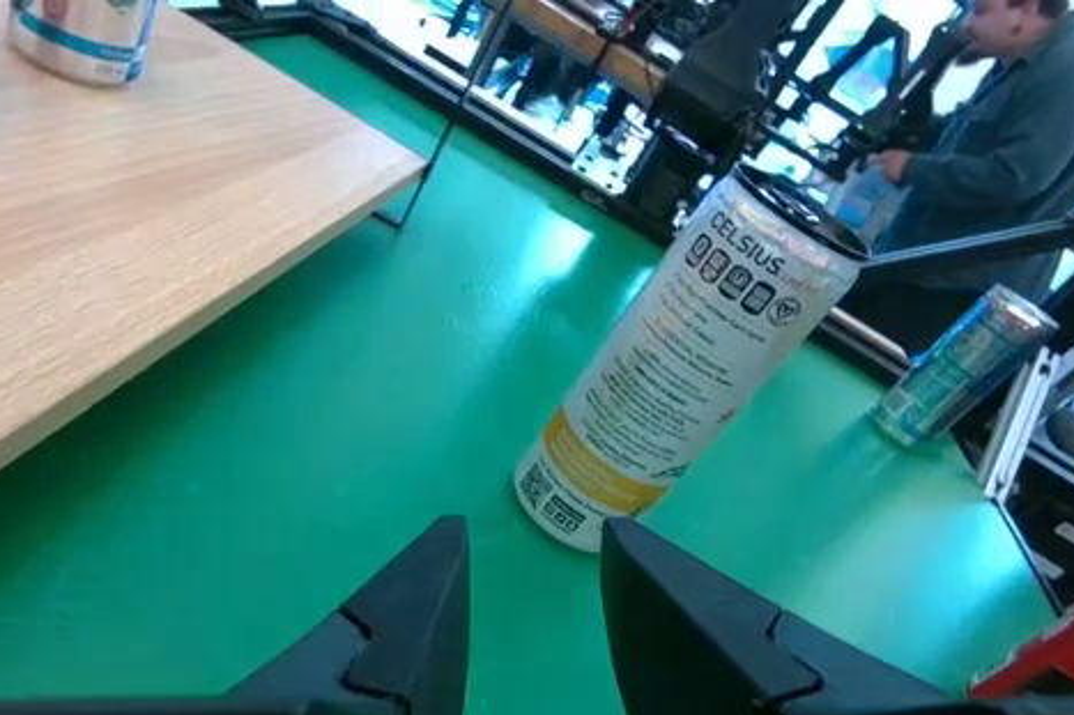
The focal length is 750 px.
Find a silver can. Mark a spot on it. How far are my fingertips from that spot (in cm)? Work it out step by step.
Where the fingertips would meet: at (535, 551), depth ~ 11.0 cm
Silver can: at (1003, 329), depth ~ 58.9 cm
Ahead = object depth - fingertip depth = 58.9 - 11.0 = 47.9 cm
Right of the fingertips ~ 42.0 cm
Down from the fingertips ~ -9.2 cm
Total distance = sqrt(ahead**2 + right**2 + down**2) = sqrt(47.9**2 + 42.0**2 + (-9.2)**2) = 64.4 cm
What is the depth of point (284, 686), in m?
0.060
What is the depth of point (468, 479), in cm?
33.5
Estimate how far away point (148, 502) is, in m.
0.246
